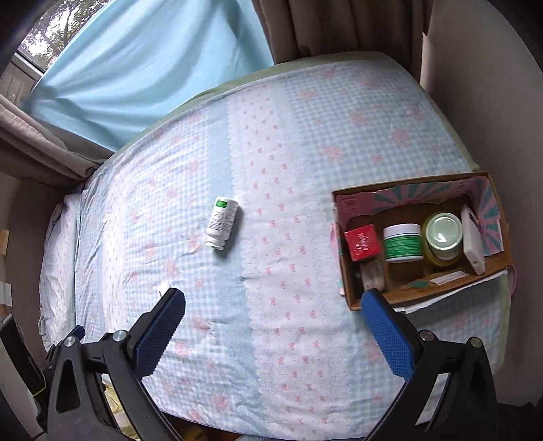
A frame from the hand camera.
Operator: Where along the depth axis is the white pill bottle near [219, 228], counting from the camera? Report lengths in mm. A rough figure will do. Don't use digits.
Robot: Four hundred eleven millimetres
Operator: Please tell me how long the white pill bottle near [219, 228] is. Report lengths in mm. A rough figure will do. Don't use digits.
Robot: One hundred six millimetres
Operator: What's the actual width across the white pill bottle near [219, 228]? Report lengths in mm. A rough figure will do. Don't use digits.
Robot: Forty-eight millimetres
